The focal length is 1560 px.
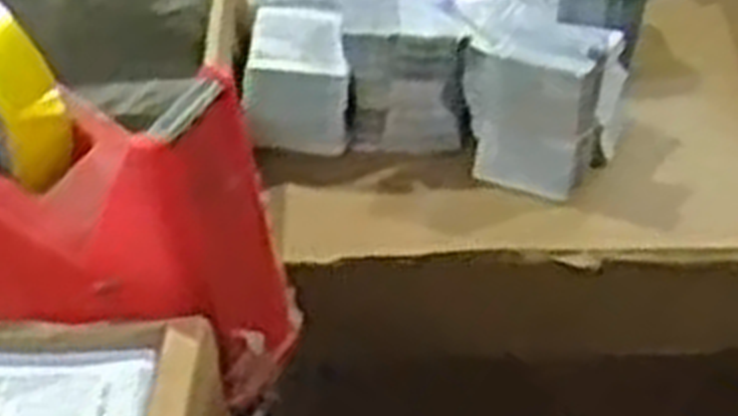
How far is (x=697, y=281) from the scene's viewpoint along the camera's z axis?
693 mm

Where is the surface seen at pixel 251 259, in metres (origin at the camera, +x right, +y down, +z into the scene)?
(-0.035, 0.016, 0.472)

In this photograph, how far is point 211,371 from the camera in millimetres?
453

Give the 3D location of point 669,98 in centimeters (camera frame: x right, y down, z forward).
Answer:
(17.2, -6.2, 89.5)

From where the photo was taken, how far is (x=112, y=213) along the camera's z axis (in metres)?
0.45

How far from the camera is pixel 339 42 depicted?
0.84m

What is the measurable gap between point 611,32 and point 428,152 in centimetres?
11.7

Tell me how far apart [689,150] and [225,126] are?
0.46 meters

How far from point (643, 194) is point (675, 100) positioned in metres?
0.09

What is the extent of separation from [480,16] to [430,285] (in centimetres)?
22.9

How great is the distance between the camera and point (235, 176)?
0.46m

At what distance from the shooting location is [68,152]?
478mm

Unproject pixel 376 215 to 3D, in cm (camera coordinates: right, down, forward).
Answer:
(0.4, 0.4, 80.1)

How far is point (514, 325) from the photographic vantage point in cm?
70.7

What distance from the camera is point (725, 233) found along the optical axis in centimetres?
79.7

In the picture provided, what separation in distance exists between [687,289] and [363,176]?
0.22 meters

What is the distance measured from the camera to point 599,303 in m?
0.70
